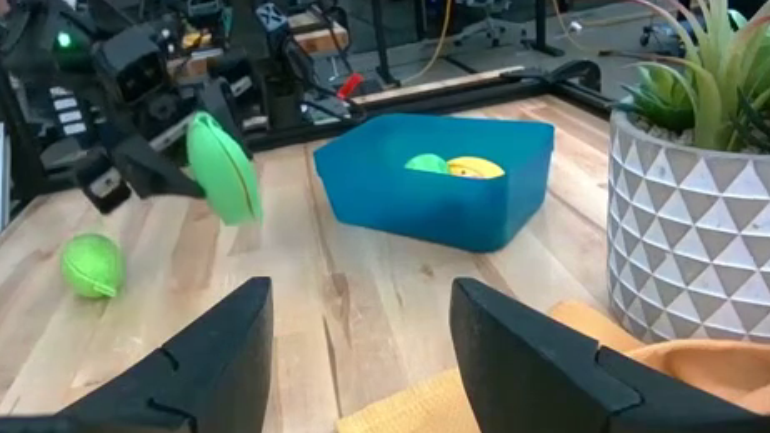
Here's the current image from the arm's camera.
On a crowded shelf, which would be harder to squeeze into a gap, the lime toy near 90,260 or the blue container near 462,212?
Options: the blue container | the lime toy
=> the blue container
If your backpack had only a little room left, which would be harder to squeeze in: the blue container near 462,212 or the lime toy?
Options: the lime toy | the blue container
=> the blue container
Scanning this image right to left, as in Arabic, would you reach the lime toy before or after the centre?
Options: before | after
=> after
